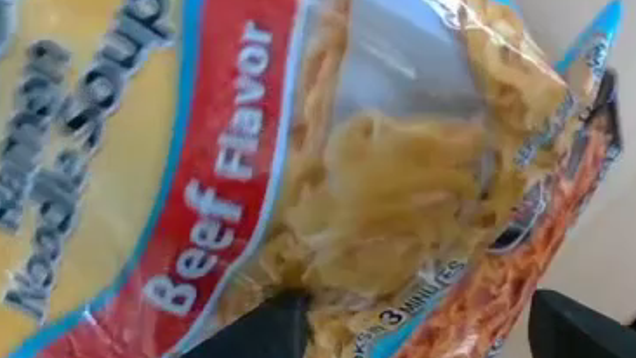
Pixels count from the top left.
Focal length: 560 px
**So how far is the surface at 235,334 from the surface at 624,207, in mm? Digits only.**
140

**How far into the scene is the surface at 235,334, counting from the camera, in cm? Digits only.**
8.3

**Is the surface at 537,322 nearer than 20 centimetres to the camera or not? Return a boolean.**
true

